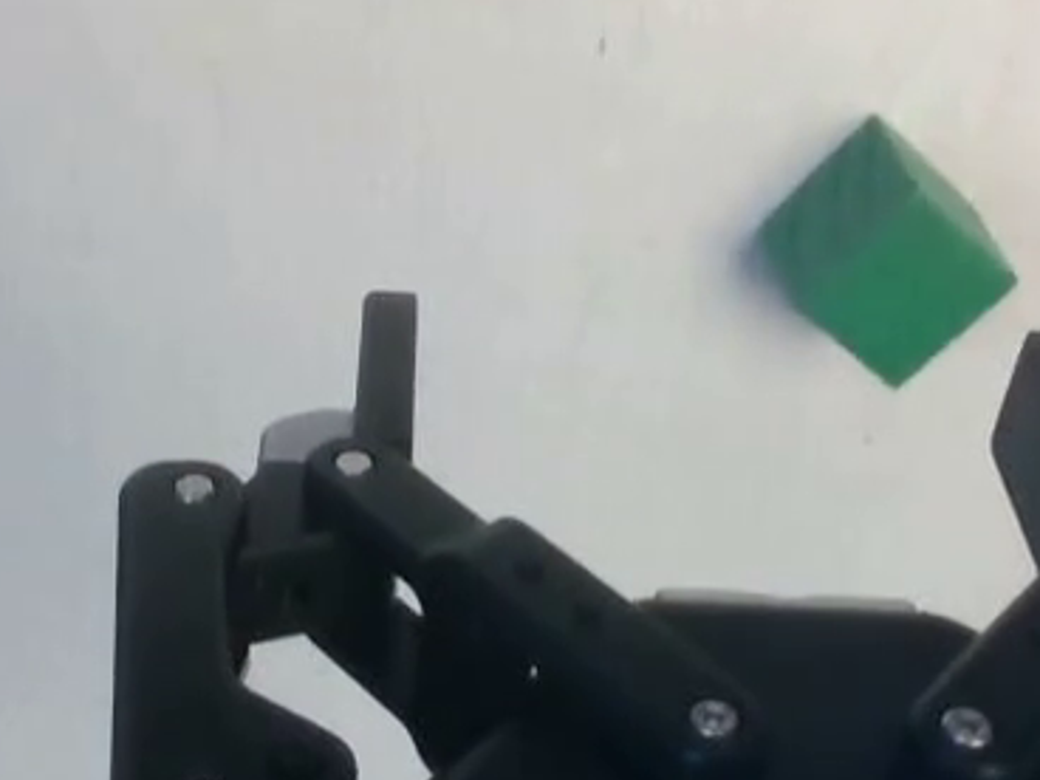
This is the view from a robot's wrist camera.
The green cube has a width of 7.0 cm.
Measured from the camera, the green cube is 50.4 cm away.
